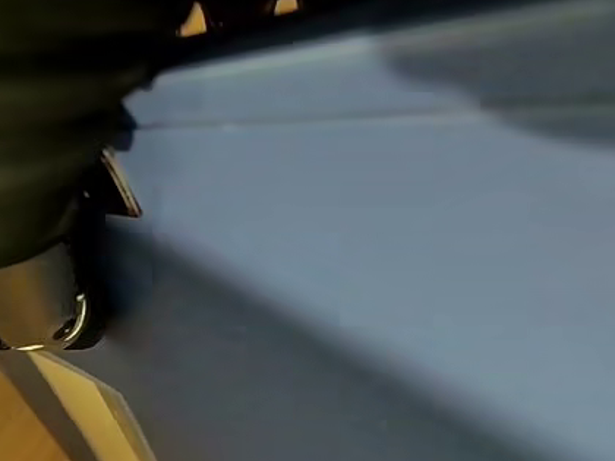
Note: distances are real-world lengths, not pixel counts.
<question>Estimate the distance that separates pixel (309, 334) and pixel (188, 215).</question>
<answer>2.8 centimetres.</answer>
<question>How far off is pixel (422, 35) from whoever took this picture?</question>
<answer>4.8 centimetres.</answer>
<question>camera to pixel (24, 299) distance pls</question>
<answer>8.2 centimetres.</answer>
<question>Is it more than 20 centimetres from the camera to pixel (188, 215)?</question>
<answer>No.</answer>
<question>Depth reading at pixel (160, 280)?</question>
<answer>8.9 centimetres.</answer>
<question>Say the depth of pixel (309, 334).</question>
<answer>7.5 centimetres.</answer>
